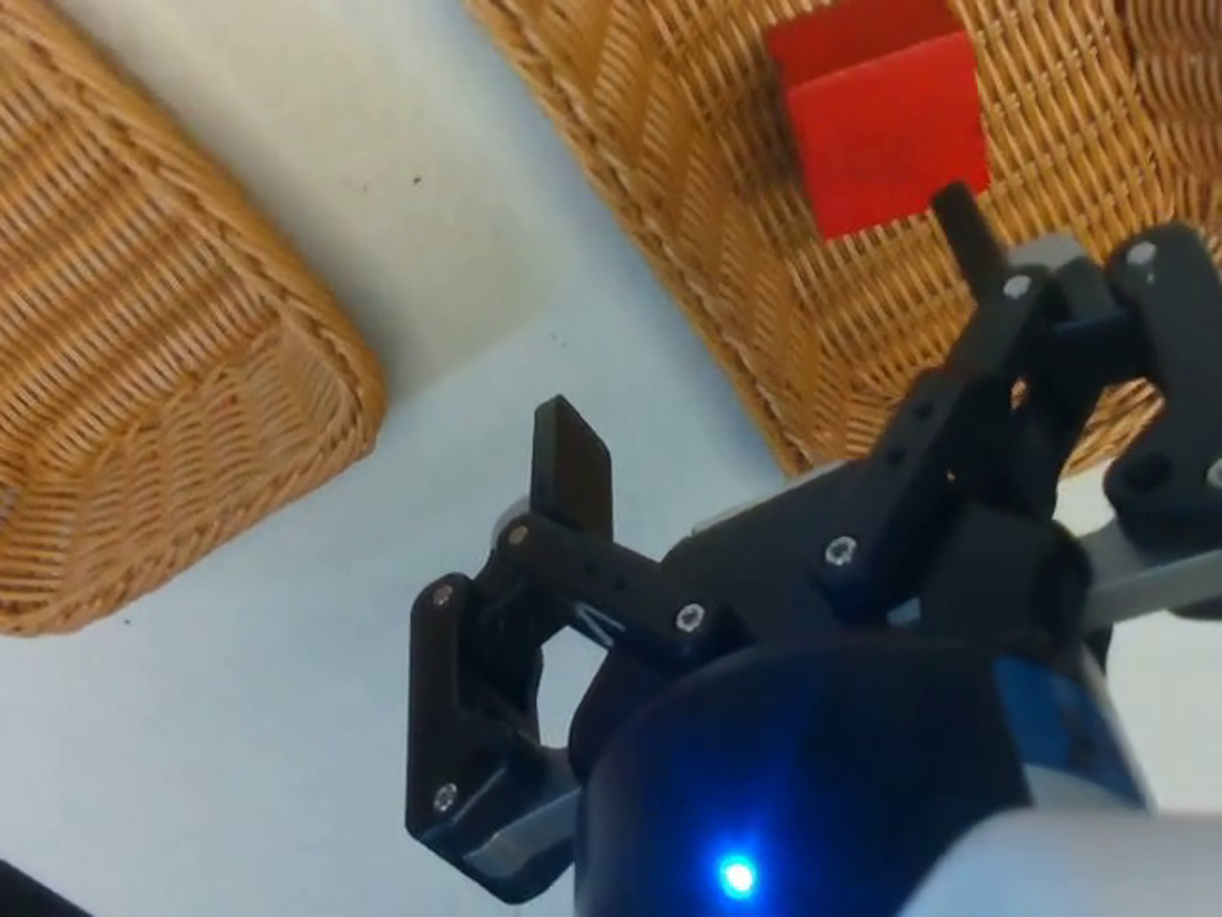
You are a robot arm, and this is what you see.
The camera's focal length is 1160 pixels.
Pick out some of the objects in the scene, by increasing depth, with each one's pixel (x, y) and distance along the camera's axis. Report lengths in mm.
red cube: [883, 96], 321 mm
brown wicker basket: [1102, 119], 385 mm
brown wicker basket: [172, 377], 429 mm

